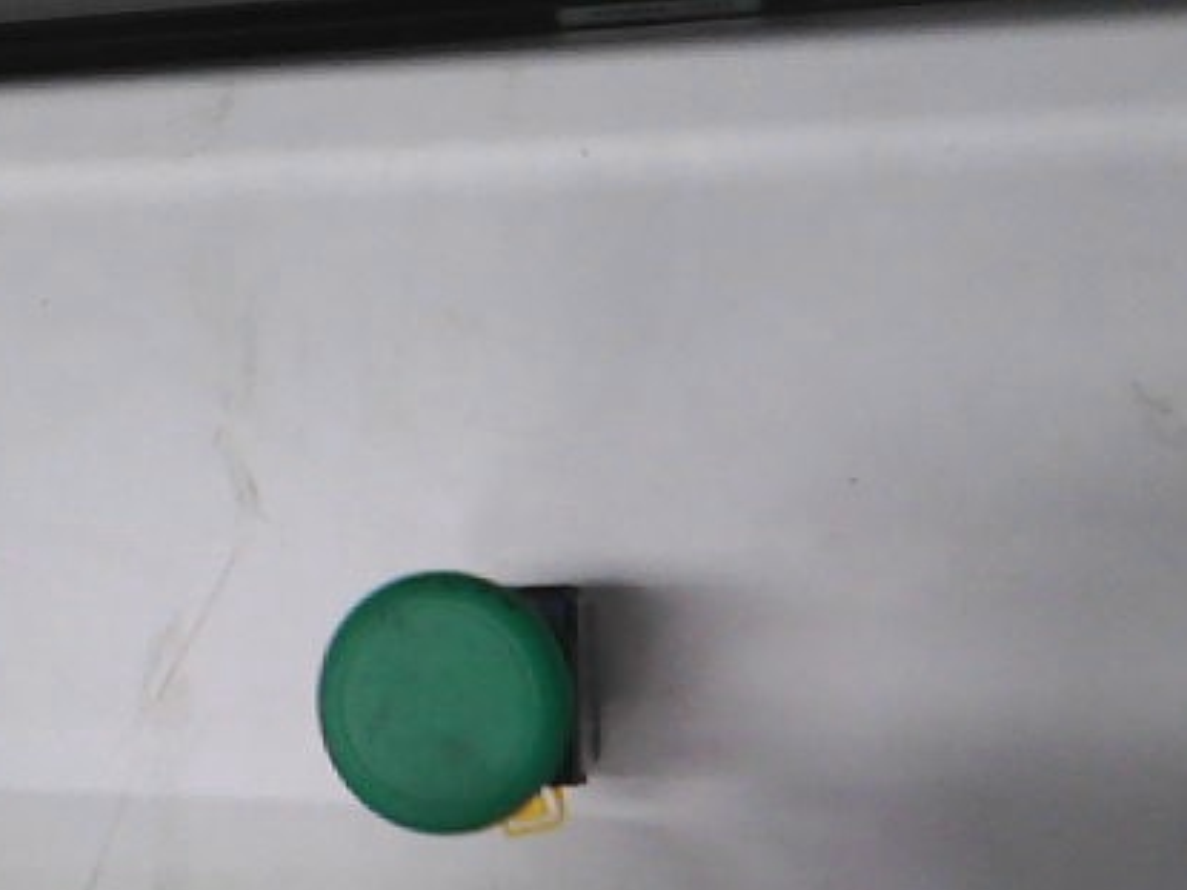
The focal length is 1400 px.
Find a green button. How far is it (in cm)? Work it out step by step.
Position in the image: (447, 676)
Edges: (446, 573), (446, 831)
Apparent size = 831 - 573 = 258 px
Real size ≈ 3.8 cm
Distance from the camera = focal length × real size / apparent size = 1400 × 3.8 / 258 = 20.6 cm
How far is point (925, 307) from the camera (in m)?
0.27
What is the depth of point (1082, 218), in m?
0.26
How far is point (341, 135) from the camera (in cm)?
29.1
